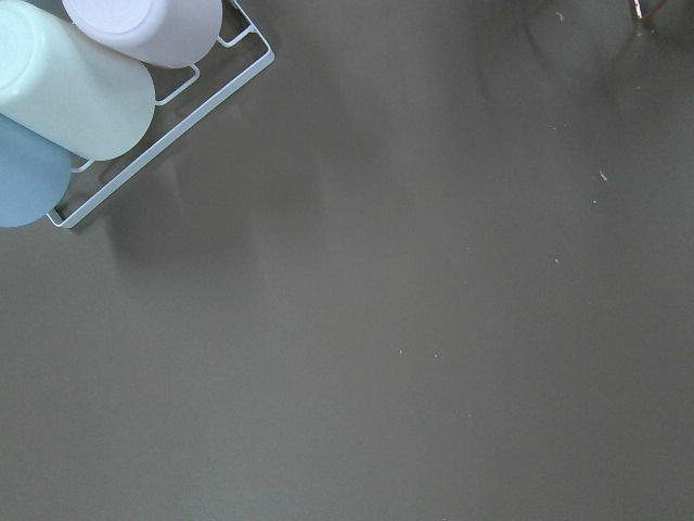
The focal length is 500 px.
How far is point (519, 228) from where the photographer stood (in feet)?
1.27

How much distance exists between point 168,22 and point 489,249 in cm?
26.6

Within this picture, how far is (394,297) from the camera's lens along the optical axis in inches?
15.67

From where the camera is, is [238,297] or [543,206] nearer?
[543,206]

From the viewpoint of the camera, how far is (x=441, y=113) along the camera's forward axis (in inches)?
15.65

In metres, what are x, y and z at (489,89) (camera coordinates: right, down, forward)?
(0.111, -0.136, 0.394)

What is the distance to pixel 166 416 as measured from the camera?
41.6 cm

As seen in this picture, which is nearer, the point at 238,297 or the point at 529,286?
the point at 529,286

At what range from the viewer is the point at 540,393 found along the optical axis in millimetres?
383

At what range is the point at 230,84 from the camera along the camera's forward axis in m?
0.41

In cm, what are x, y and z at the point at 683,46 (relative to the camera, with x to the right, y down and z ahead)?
(25.4, -16.4, 37.8)

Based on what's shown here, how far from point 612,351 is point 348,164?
24.7cm

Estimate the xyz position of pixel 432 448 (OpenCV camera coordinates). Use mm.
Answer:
(66, 144, 392)

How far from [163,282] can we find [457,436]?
0.877 ft

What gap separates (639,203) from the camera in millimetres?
379

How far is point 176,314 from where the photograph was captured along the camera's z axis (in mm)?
418

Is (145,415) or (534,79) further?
(145,415)

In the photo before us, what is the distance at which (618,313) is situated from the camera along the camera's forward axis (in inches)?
14.90

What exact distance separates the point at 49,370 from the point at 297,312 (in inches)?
8.72

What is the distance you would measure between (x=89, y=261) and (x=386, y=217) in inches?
9.99

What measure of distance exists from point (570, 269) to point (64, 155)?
1.213 feet
